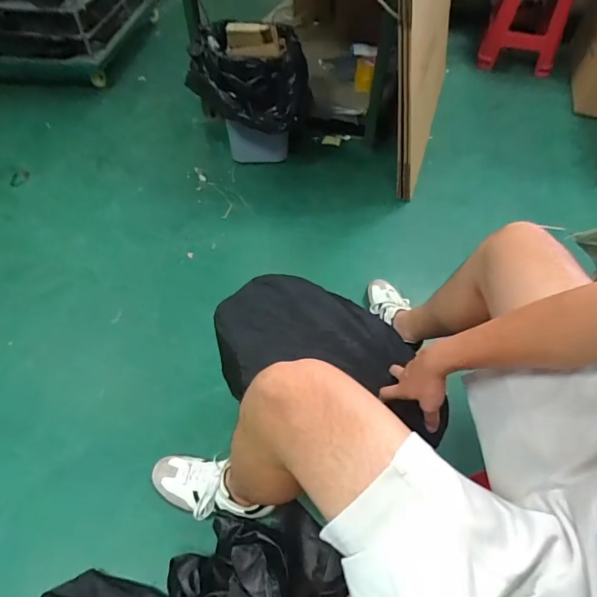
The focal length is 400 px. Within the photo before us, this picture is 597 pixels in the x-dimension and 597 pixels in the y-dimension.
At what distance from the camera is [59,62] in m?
1.858

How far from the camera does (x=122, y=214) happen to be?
134.6 centimetres

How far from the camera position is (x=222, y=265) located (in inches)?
49.40

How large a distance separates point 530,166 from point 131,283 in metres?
1.443

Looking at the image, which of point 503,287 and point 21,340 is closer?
point 503,287

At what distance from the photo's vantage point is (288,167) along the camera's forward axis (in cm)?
159.4

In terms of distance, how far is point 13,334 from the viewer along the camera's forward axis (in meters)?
1.029

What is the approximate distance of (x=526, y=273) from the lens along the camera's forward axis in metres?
0.605

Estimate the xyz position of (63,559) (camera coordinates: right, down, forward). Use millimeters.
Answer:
(-460, 512, 782)

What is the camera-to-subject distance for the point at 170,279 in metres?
1.207

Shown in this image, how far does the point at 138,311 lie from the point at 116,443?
0.375 metres

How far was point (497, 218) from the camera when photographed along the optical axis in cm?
138.9

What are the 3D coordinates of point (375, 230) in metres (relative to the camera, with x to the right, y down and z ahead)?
(0.252, -0.225, 1.306)

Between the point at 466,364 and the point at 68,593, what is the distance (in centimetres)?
79.7

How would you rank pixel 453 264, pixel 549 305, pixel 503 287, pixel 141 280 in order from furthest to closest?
pixel 453 264, pixel 141 280, pixel 503 287, pixel 549 305

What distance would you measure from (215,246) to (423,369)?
0.873 m

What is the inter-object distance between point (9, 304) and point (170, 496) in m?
0.703

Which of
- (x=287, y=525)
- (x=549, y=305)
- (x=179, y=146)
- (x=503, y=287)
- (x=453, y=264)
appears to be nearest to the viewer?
(x=549, y=305)

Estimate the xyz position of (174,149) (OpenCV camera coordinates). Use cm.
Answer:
(-55.1, -66.3, 177.8)

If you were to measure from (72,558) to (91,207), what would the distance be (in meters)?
0.995

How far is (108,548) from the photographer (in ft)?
2.596

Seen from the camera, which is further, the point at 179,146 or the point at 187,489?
the point at 179,146
